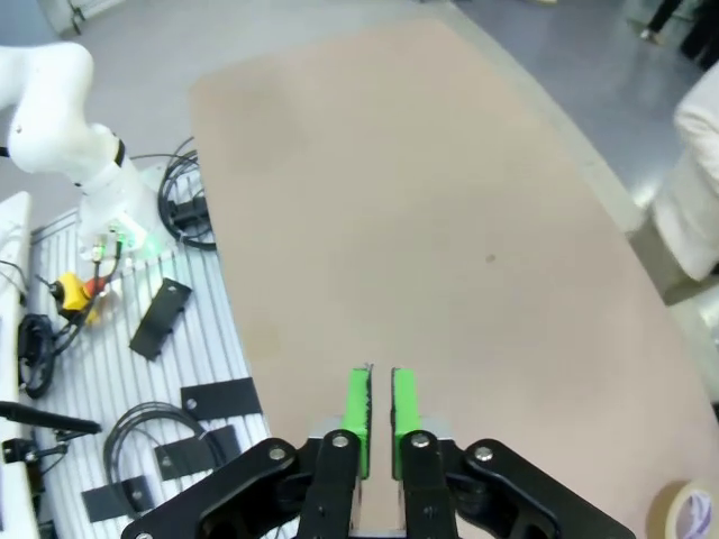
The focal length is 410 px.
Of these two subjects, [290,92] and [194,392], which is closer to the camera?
[194,392]

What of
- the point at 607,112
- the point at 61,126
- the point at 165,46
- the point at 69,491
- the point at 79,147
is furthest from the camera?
the point at 165,46

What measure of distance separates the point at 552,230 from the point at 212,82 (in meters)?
0.69

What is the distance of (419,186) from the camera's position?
0.60 m

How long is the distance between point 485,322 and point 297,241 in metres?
0.28

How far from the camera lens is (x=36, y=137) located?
1.279 ft

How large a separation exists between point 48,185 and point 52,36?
1.99 m

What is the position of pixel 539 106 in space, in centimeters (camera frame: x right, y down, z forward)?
(95.7, -92.3, 188.8)

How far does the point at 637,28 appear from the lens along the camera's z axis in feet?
7.89

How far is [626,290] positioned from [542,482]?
1.853 ft

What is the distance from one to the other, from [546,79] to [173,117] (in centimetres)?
210.1

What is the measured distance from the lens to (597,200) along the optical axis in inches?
23.06

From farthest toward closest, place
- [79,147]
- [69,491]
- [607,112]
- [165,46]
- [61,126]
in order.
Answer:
[165,46] → [607,112] → [69,491] → [79,147] → [61,126]

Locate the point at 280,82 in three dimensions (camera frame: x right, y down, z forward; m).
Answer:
(-0.155, -0.379, 0.710)

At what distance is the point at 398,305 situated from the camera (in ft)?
1.70

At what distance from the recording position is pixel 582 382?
1.535 ft

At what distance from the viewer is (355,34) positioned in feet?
2.55

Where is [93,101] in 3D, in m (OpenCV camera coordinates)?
(-1.704, -1.134, 2.020)

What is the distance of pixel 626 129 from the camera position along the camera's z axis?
1853 mm

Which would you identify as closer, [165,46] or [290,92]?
[290,92]

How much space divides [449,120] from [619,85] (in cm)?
225.8

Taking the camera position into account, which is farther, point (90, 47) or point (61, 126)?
point (90, 47)

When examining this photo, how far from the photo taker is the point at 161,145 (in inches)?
70.86
